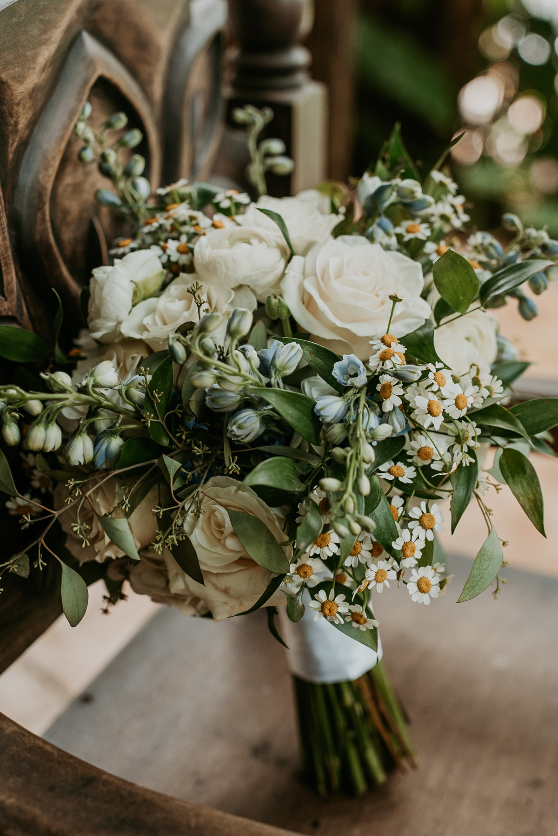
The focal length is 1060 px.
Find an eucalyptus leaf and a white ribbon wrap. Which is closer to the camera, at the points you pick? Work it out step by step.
Eucalyptus leaf: pixel (524, 485), depth ≈ 53.1 cm
White ribbon wrap: pixel (324, 649), depth ≈ 63.7 cm
Comparison: 53.1 < 63.7
Closer: eucalyptus leaf
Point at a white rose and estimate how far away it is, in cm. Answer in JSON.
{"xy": [353, 293], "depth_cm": 50.9}
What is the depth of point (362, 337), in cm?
51.8
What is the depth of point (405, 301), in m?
0.515
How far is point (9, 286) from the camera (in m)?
0.600
